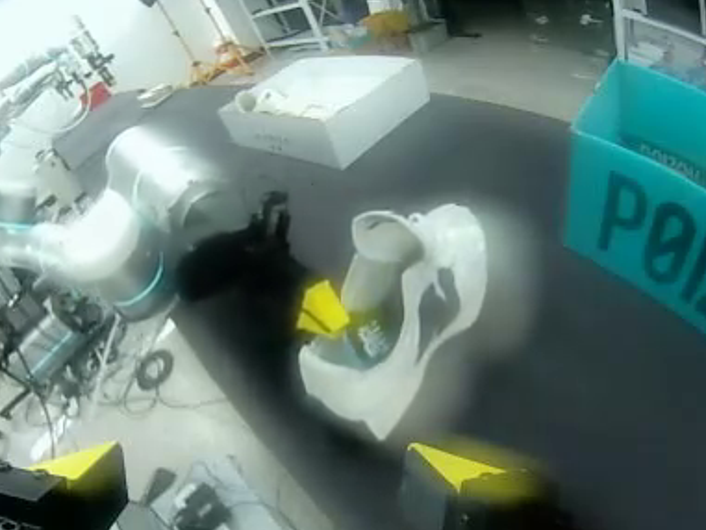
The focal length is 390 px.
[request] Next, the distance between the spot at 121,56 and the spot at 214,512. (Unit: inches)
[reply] about 183.1 inches
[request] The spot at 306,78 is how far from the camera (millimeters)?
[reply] about 917 millimeters
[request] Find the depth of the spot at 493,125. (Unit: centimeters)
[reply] about 65.3 centimeters
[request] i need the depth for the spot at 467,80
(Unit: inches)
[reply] about 101.8 inches
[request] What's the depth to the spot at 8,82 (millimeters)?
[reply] about 945 millimeters
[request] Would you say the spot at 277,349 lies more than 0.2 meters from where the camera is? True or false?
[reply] true
